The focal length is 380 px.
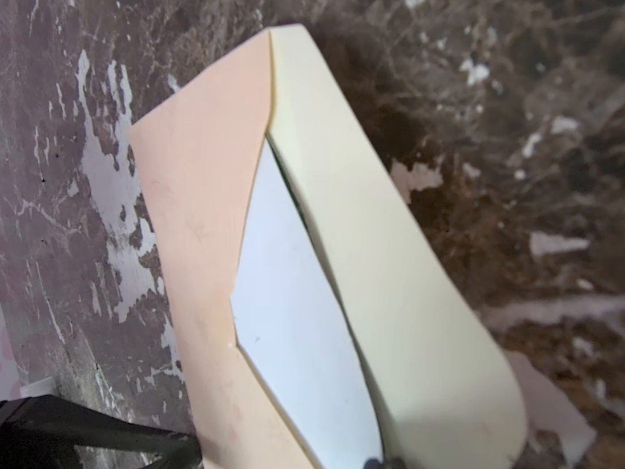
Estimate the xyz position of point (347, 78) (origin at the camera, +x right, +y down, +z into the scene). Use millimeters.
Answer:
(10, -36, 96)

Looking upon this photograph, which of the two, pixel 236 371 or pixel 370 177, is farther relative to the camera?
pixel 236 371

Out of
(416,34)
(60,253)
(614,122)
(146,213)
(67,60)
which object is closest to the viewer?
(614,122)

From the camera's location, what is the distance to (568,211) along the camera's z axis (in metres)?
0.063

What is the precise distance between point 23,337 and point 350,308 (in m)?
0.540

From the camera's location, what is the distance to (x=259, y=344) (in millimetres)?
141

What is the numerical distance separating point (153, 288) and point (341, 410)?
130mm

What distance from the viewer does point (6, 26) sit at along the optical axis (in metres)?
0.322

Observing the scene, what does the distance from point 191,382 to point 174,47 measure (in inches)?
5.30

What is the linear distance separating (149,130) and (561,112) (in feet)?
0.517

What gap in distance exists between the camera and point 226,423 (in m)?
0.173

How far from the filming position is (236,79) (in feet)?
0.401

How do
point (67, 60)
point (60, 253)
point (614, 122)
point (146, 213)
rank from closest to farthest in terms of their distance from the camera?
point (614, 122)
point (146, 213)
point (67, 60)
point (60, 253)

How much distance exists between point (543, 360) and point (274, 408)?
100mm

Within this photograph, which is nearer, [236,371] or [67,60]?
[236,371]

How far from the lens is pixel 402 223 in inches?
3.53

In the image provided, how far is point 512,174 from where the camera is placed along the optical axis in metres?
0.069

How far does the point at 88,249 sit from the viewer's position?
0.277m

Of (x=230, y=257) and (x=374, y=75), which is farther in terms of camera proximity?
(x=230, y=257)

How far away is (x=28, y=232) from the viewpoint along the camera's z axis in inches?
15.45

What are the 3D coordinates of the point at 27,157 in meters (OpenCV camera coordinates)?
(-0.217, -0.057, 0.347)

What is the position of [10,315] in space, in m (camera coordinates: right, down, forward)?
(-0.363, 0.093, 0.553)

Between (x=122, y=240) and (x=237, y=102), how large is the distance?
13.8cm
